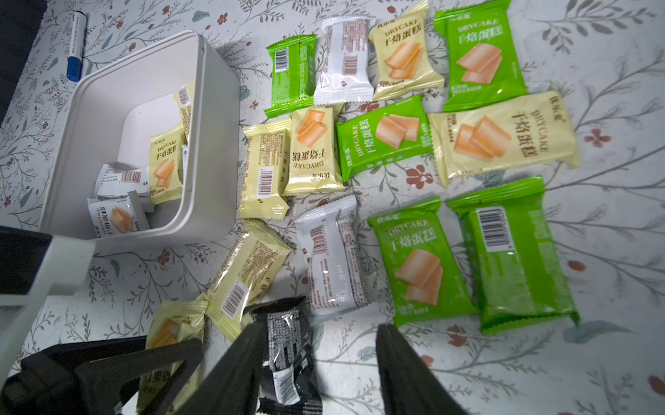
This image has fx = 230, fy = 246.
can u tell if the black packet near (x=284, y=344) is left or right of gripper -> left
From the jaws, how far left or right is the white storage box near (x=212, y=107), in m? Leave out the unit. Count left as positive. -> 0.105
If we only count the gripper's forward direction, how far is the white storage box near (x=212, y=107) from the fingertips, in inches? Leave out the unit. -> 6.6
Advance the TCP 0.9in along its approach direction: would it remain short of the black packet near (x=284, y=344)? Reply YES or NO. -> YES
